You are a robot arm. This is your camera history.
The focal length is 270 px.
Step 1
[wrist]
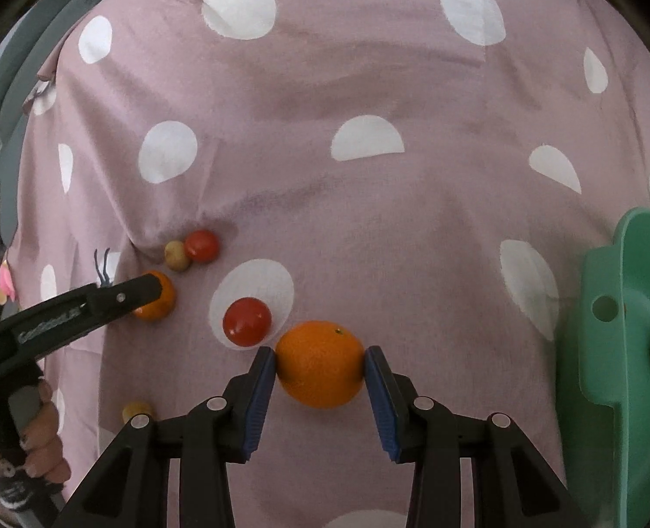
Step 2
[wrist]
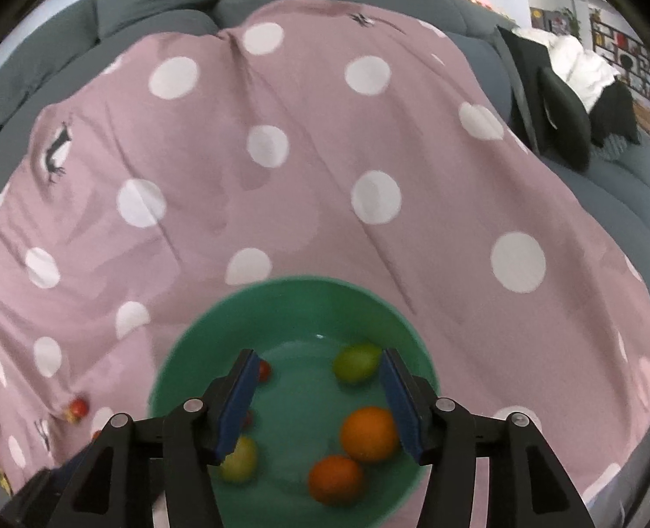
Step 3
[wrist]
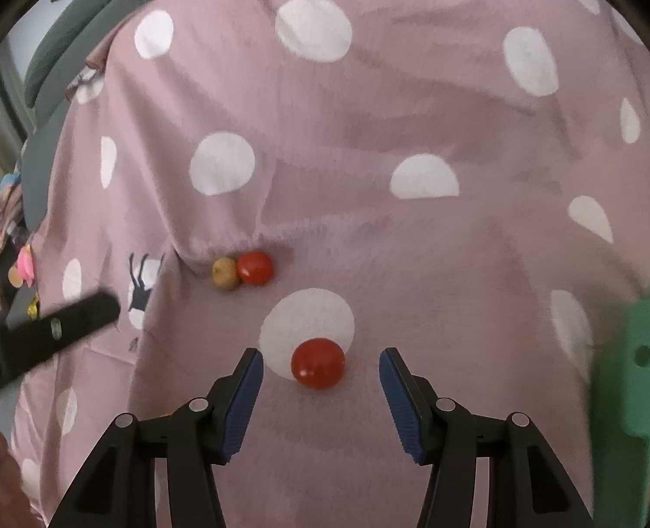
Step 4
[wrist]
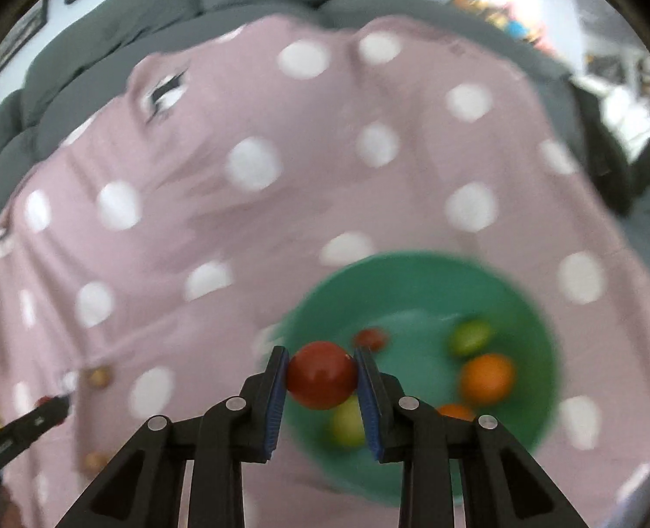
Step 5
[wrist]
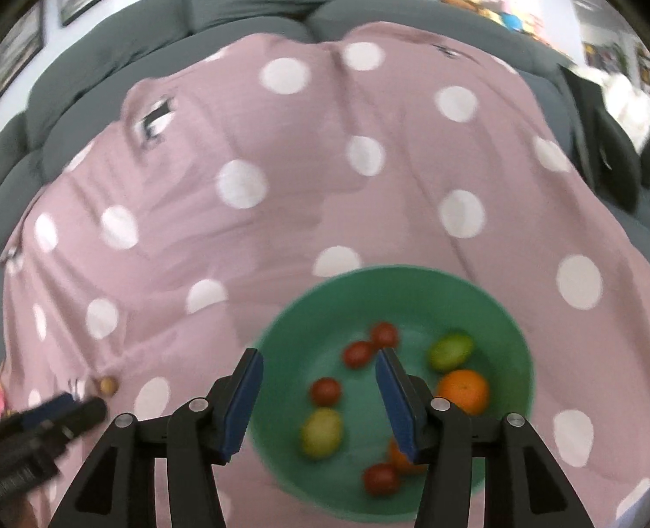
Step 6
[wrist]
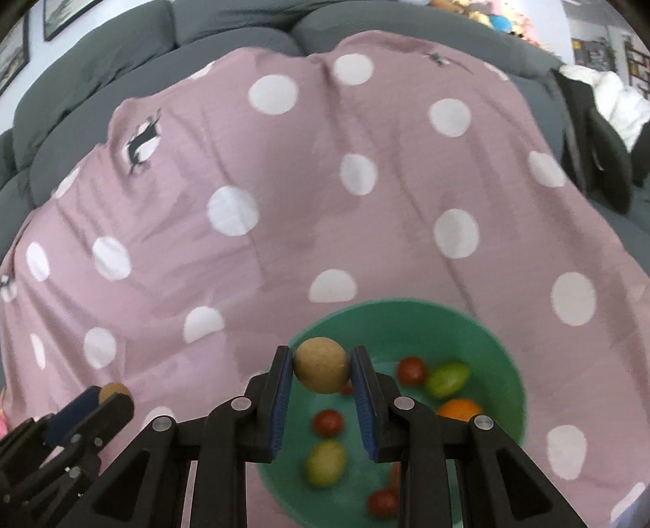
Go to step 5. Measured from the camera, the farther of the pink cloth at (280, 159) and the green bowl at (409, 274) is the pink cloth.
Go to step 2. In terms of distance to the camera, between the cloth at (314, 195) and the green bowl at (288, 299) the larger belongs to the cloth.
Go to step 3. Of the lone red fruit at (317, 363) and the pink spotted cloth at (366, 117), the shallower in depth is the lone red fruit.
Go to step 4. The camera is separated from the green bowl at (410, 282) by 240mm.
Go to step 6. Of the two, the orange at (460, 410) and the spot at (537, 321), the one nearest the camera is the orange at (460, 410).
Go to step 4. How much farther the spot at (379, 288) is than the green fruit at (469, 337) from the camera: 41mm.
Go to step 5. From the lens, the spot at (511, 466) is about 41mm away.
